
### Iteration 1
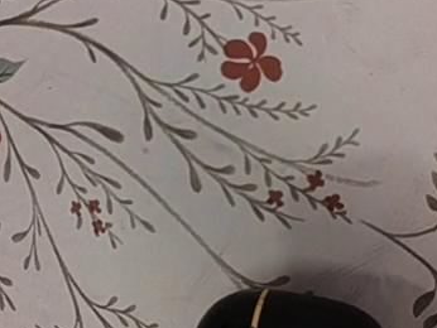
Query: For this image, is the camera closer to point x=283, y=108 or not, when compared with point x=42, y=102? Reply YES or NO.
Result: YES
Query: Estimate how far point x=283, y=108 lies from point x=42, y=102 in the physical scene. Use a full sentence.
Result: The direct distance between point x=42, y=102 and point x=283, y=108 works out to 6.9 centimetres.

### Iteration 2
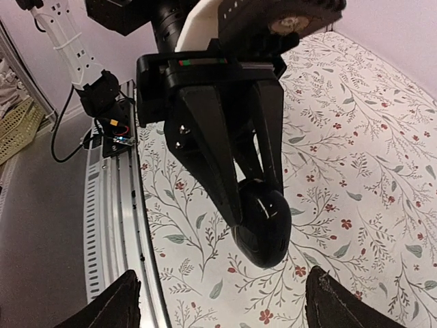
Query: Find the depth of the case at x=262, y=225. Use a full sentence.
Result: The case at x=262, y=225 has a depth from the camera of 11.5 centimetres.

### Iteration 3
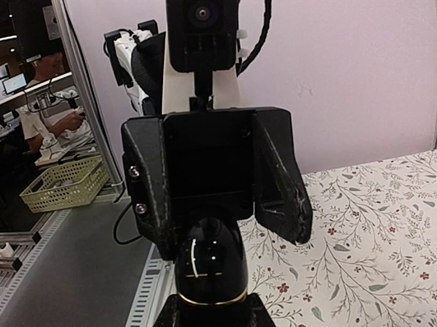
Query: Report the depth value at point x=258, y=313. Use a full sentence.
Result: From the look of it, point x=258, y=313 is 7.7 centimetres from the camera.
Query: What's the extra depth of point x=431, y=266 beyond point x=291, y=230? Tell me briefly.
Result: The range offset of point x=431, y=266 beyond point x=291, y=230 is 26.9 centimetres.
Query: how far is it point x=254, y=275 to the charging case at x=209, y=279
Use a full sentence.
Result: The charging case at x=209, y=279 lies at a distance from point x=254, y=275 of about 43.2 centimetres.
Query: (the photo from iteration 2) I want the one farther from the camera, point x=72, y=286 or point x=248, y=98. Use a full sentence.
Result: Ranking point x=72, y=286 and point x=248, y=98 by depth, the farther comes out as point x=72, y=286.

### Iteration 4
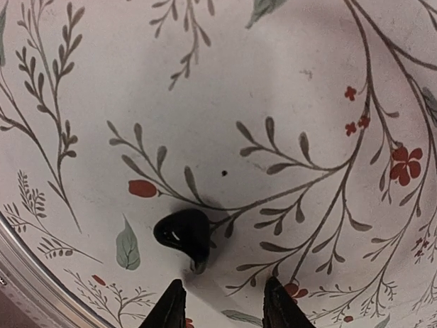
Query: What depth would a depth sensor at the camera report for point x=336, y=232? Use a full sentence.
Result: Seen from the camera, point x=336, y=232 lies at a depth of 7.9 centimetres.
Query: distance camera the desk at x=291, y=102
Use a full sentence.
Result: The desk at x=291, y=102 has a depth from the camera of 6.3 centimetres.
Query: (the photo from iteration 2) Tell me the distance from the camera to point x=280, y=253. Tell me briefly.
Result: The z-distance from the camera to point x=280, y=253 is 12.0 centimetres.

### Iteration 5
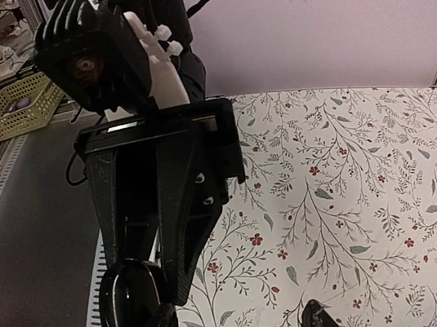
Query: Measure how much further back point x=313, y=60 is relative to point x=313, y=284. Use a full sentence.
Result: The depth offset of point x=313, y=60 relative to point x=313, y=284 is 26.6 centimetres.
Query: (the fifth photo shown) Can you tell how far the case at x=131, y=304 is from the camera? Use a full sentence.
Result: Looking through the camera, the case at x=131, y=304 is about 9.2 centimetres away.
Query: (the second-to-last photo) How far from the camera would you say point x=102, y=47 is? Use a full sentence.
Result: Seen from the camera, point x=102, y=47 lies at a depth of 6.2 centimetres.
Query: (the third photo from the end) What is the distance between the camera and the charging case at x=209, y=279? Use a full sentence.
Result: From the look of it, the charging case at x=209, y=279 is 7.4 centimetres from the camera.
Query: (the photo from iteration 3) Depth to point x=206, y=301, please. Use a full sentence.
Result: From the look of it, point x=206, y=301 is 7.2 centimetres from the camera.
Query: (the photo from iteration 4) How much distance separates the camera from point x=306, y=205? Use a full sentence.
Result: The distance between the camera and point x=306, y=205 comes out to 7.5 centimetres.
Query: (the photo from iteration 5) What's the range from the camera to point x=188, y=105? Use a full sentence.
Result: From where the picture was taken, point x=188, y=105 is about 15.6 centimetres away.
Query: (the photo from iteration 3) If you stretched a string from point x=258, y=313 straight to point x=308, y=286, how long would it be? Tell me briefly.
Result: Going straight from point x=258, y=313 to point x=308, y=286 covers 40.1 centimetres.
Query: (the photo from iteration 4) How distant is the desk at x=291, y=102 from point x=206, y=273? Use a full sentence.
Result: Going straight from point x=206, y=273 to the desk at x=291, y=102 covers 7.3 centimetres.
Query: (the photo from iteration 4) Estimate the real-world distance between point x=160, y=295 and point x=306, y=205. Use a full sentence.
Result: Point x=306, y=205 lies at a distance from point x=160, y=295 of about 8.2 centimetres.
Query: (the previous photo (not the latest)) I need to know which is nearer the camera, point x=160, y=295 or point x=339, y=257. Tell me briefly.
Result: Depth-wise, of point x=160, y=295 and point x=339, y=257, the nearer is point x=339, y=257.
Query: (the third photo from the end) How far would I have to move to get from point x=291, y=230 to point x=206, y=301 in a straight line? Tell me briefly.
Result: The 3D distance between point x=291, y=230 and point x=206, y=301 comes to 4.3 centimetres.
